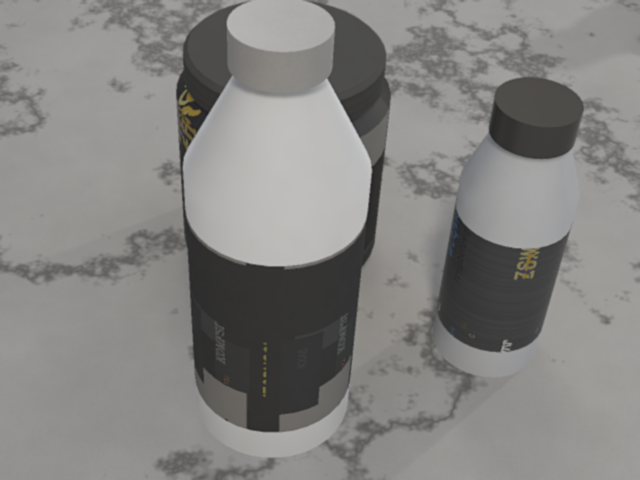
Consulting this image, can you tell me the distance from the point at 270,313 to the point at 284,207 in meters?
0.042

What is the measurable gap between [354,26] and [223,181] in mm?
136

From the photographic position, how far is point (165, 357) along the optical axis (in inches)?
15.53

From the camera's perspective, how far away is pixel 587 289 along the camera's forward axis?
1.428 feet

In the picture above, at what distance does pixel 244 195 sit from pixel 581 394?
0.179 metres

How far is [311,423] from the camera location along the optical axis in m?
0.354

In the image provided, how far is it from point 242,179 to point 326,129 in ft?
0.092

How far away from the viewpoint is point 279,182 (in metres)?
0.283

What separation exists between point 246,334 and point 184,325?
0.312 ft

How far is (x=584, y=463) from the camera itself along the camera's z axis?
366 mm

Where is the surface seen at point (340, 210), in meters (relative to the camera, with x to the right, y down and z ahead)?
(0.006, -0.009, 0.292)

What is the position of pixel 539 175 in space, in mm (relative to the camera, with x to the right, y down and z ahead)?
(74, -22, 334)

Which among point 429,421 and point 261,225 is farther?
point 429,421

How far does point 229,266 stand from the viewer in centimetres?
30.1

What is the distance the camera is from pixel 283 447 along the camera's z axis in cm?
35.8

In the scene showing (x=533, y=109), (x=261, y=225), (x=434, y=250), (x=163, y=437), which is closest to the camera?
(x=261, y=225)

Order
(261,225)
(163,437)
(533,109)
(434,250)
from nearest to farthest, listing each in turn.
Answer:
(261,225)
(533,109)
(163,437)
(434,250)

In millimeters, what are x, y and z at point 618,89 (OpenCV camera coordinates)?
(168, -85, 558)

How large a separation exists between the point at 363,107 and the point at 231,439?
0.132 meters

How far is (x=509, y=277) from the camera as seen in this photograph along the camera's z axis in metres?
0.358

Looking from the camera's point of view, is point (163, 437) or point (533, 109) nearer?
point (533, 109)

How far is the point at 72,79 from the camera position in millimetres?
540

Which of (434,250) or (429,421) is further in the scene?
(434,250)
